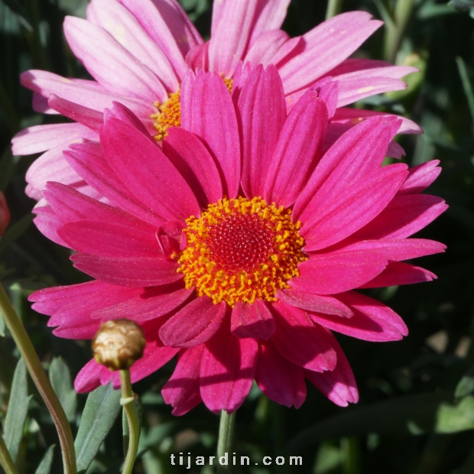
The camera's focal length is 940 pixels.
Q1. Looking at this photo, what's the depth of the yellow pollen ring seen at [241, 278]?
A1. 5.5 in

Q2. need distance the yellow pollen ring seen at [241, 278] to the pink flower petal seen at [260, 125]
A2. 0.9 in

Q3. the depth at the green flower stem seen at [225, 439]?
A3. 5.1 in

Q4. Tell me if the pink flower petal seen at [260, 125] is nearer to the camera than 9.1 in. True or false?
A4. True

